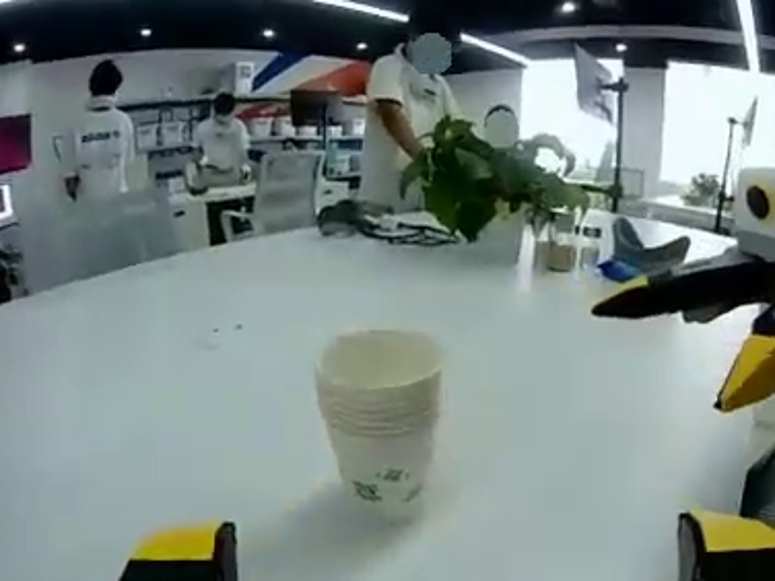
Question: If you slide a card upward over the picture from the bottom, which of the cup at (365, 415) or the potted plant at (489, 188) disappears sooner?
Answer: The cup.

Question: If a function returns true when its first argument is nearer the camera, does `check(the potted plant at (489, 188), the cup at (365, 415))` return true?
Answer: No.

Question: In the camera view, does sliding the cup at (365, 415) away from the potted plant at (489, 188) mean moving it right or left?
Answer: Left.

Question: Sweeping upward from the bottom border of the picture, would the cup at (365, 415) be reached before the potted plant at (489, 188)?
Answer: Yes.

Question: In image terms, which way, right or left, should the gripper shift to go from the potted plant at (489, 188) over to the cup at (365, 415)?
Answer: Left.

